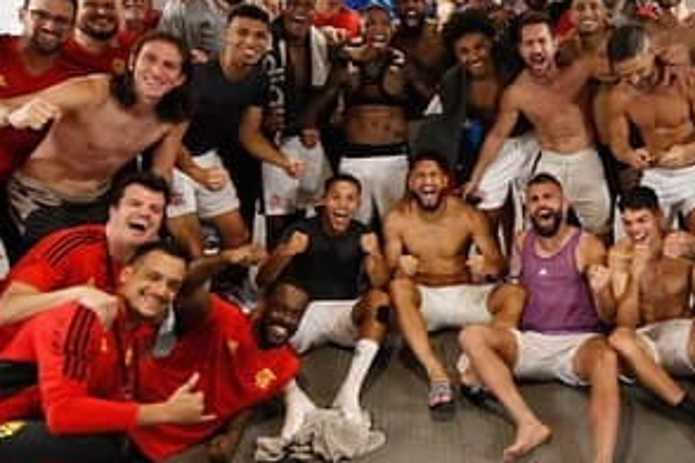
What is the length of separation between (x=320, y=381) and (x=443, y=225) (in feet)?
2.85

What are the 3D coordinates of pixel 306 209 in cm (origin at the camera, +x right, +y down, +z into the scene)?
(-19, -13, 389)

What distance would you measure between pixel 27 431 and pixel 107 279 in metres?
0.48

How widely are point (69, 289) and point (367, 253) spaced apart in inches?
53.4

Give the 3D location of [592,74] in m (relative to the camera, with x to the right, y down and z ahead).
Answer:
(1.19, -0.77, 3.20)

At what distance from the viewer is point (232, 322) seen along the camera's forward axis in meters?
2.71

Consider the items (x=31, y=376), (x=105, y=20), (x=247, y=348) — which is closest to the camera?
(x=31, y=376)

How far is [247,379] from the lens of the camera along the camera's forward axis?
2724 millimetres

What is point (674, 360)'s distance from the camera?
8.49ft

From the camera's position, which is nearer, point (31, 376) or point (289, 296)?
point (31, 376)

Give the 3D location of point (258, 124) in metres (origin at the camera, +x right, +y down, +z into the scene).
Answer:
(-0.40, -0.53, 3.56)

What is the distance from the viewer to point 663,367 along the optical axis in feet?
8.65

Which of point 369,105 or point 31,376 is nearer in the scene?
point 31,376

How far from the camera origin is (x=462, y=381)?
2869 millimetres

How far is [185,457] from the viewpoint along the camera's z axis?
2685 millimetres

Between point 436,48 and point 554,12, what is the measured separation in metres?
0.76

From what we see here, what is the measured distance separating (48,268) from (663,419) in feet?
7.08

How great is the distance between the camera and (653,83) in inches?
120

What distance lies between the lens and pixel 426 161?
3148 millimetres

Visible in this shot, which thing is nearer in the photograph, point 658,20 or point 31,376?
point 31,376

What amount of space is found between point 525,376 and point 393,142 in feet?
4.86

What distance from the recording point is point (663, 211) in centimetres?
305

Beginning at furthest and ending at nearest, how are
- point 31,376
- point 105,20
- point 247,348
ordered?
point 105,20, point 247,348, point 31,376
